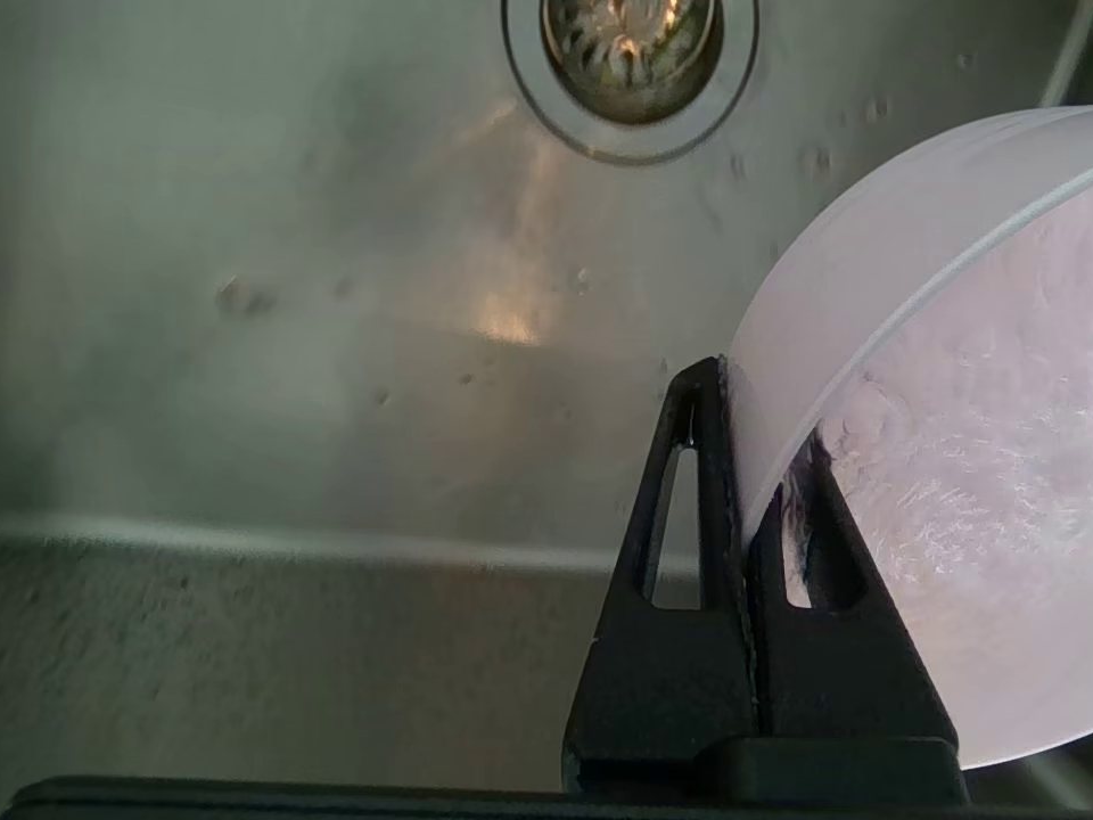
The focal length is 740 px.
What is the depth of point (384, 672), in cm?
30.2
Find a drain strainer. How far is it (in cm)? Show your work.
Location: (632, 66)
Opposite edges: (519, 81), (744, 81)
Size in pixels = 744 - 519 = 225 px
Physical size ~ 10.6 cm
Depth = focal length * physical size / size in pixels = 740 * 10.6 / 225 = 34.9 cm
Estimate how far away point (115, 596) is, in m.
0.296
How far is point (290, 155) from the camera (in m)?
0.297
